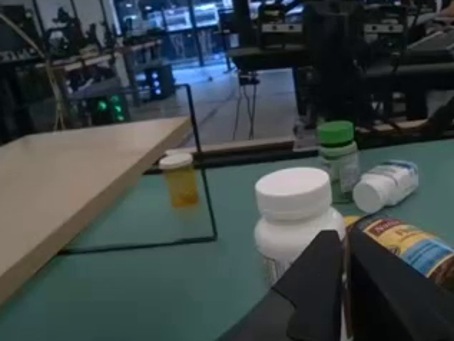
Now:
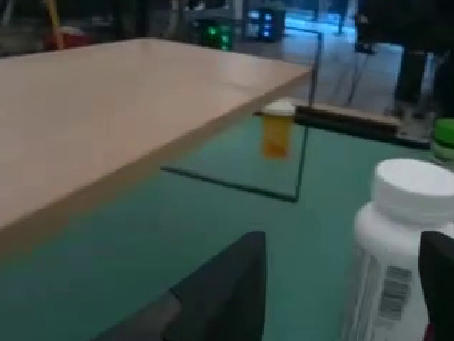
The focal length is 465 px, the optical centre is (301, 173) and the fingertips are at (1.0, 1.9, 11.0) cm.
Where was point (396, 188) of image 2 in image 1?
[274, 196]
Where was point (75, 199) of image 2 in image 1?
out of view
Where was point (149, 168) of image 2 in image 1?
[51, 249]
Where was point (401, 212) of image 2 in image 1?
[286, 215]
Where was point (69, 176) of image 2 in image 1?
out of view
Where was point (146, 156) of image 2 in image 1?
[45, 241]
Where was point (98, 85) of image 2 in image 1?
out of view
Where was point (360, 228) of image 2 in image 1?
[260, 241]
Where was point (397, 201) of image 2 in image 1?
[279, 207]
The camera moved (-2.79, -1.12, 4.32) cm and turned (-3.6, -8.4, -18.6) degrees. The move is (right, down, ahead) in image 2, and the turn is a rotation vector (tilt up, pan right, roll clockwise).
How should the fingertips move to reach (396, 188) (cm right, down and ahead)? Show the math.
Match in image 1: (274, 196)
Lens distortion: small
Without the rotation = (274, 196) rotated by (3.6, 8.4, 18.6) degrees = (340, 168)
Shift in x = 340 - 396 = -56 px
Pixels from centre = 340 - 301 = 39 px
Depth = (focal length * move right - pixels from centre * move ahead) / shift = (465 * (-2.79) - 39 * 4.32) / (-56) = (-1297.35 - 168.48) / (-56) = -1465.83 / (-56) = 26.2 cm
Right of the camera = (x - centre x) * depth / focal length = (396 - 301) * 26.2 / 465 = 5.4 cm
Down from the camera = (y - centre y) * depth / focal length = (188 - 173) * 26.2 / 465 = 0.8 cm
From the fingertips = (right, down, depth) - fingertips = (5.4, 0.8, 26.2) - (1.0, 1.9, 11.0) = (4.4, -1.1, 15.2) cm
Between the fingers? no
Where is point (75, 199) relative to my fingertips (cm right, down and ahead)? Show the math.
Match in image 1: out of view, so can't triangulate
Depth: about 17.9 cm
Right of the camera = (x - centre x) * depth / focal length = (75 - 301) * 17.9 / 465 = -8.7 cm
Down from the camera = (y - centre y) * depth / focal length = (199 - 173) * 17.9 / 465 = 1.0 cm
From the fingertips = (right, down, depth) - fingertips = (-8.7, 1.0, 17.9) - (1.0, 1.9, 11.0) = (-9.7, -0.9, 6.9) cm
Between the fingers? no
